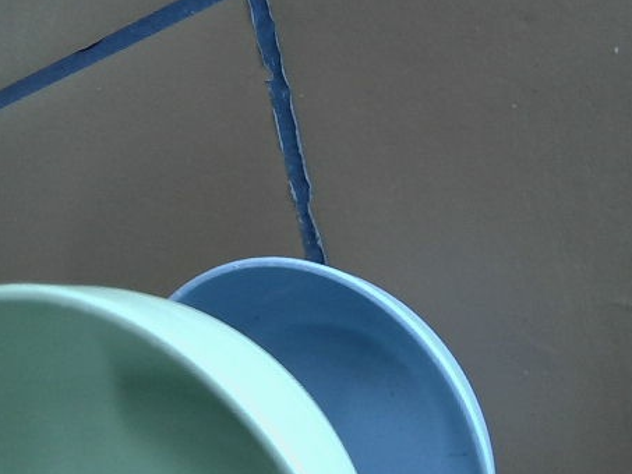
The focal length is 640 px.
> How far is the spot at (586, 307) away from the spot at (191, 399) in inches? Roughly is fine. Digits only.
5
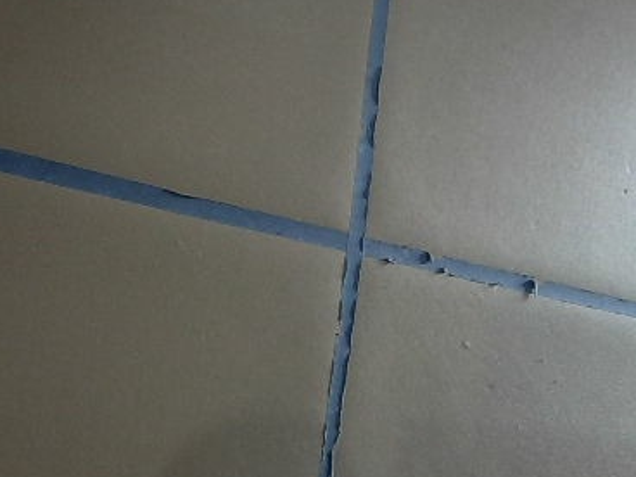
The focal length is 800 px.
> How far is the spot at (311, 37) away from the spot at (593, 54) in inches? Roughly is fine. Digits only.
8
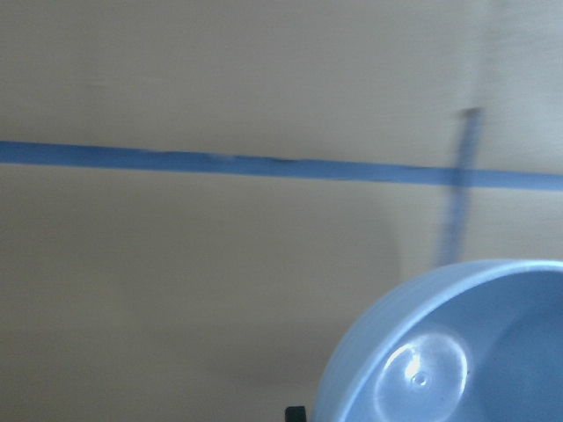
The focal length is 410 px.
> How far is the spot at (4, 162) away from the spot at (152, 280) in inches? Roughly is fine. Digits only.
3
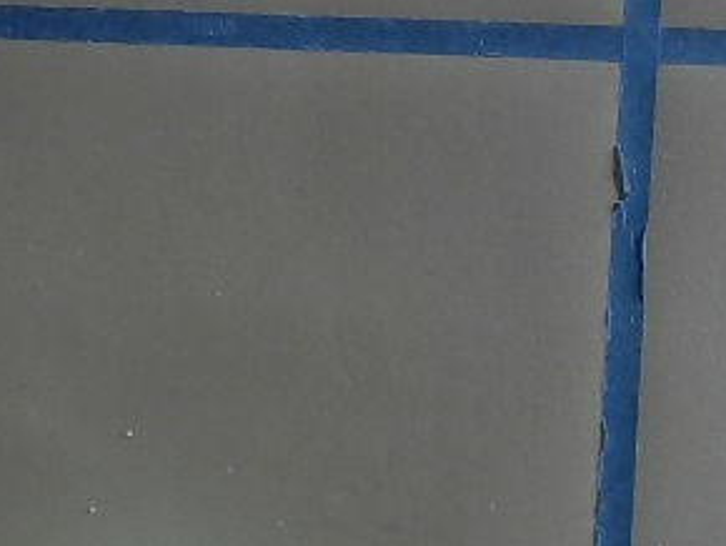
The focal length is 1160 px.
> How far is the spot at (521, 246) away from the spot at (672, 459) in inches? Roughly is fine. Digits only.
3
